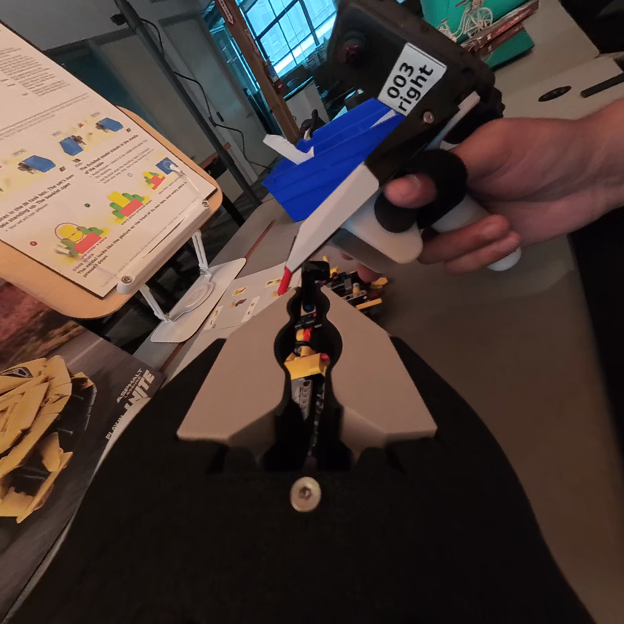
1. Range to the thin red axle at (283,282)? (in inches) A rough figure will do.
approx. 6 inches
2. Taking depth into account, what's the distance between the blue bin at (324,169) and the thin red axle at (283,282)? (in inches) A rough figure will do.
approx. 15 inches
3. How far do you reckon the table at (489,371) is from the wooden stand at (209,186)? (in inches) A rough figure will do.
approx. 21 inches
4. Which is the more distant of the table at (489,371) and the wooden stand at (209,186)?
the wooden stand
